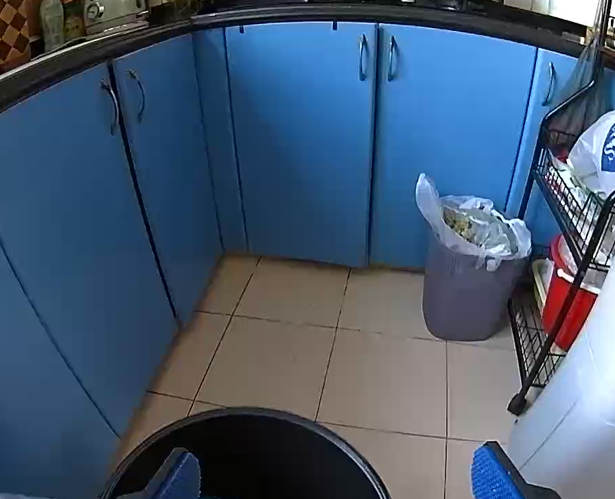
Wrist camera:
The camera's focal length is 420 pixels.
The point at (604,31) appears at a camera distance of 67.4 cm.
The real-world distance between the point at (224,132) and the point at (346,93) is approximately 35.0 cm.
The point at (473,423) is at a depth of 84.8 cm.
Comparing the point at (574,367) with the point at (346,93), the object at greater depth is the point at (346,93).
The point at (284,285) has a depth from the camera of 127.5 cm.
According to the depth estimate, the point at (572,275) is 67.1 cm from the camera.
